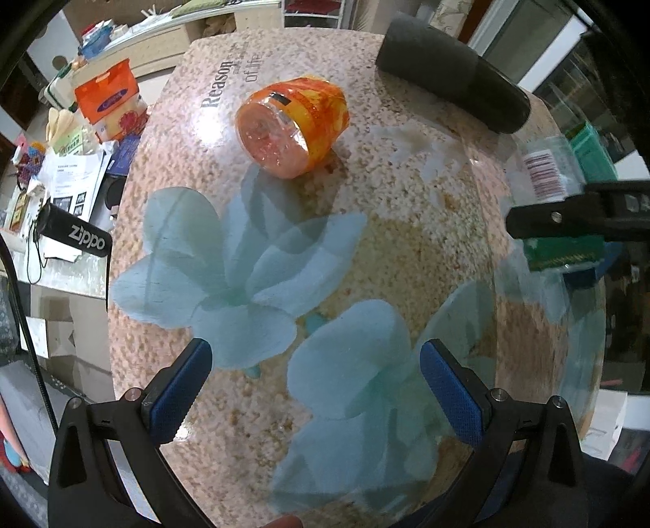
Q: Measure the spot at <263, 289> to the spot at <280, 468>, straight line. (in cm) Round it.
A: Around 14 cm, point to point.
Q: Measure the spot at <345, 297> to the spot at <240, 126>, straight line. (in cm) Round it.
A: Around 14 cm, point to point.
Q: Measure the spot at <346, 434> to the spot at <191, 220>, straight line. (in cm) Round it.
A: Around 19 cm, point to point.
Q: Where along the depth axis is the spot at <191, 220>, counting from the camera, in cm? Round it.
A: Its depth is about 17 cm.
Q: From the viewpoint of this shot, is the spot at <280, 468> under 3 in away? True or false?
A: false
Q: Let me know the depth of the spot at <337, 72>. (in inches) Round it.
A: Roughly 8 in.
